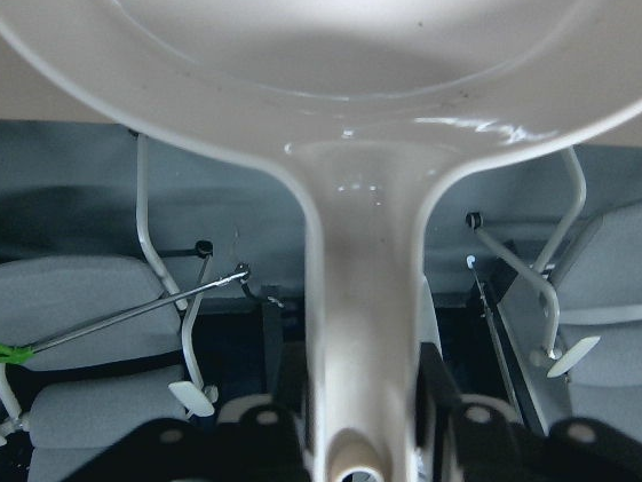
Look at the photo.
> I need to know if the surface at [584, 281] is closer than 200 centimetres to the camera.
yes
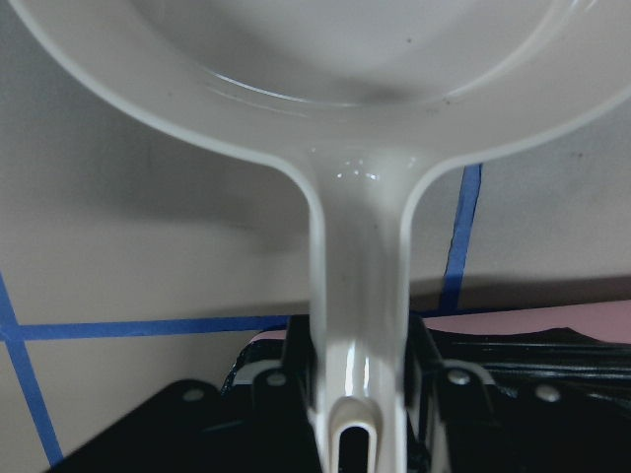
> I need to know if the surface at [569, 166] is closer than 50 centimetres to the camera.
yes
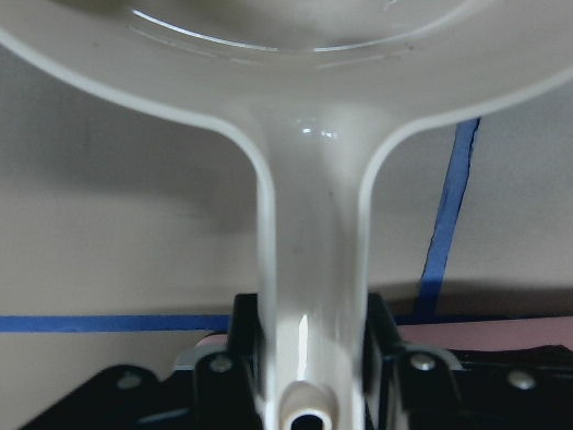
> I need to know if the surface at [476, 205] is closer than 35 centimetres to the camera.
yes
